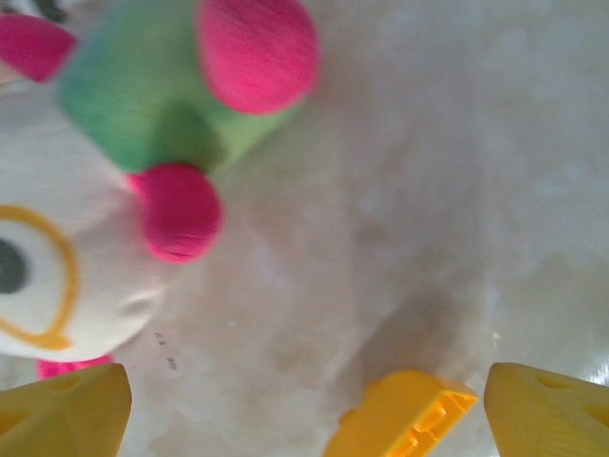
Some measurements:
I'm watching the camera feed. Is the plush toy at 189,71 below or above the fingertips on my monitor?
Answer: above
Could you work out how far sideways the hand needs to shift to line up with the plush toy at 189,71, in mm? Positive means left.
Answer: 40
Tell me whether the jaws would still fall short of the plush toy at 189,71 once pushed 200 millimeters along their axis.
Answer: no
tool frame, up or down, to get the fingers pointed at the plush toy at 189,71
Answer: up
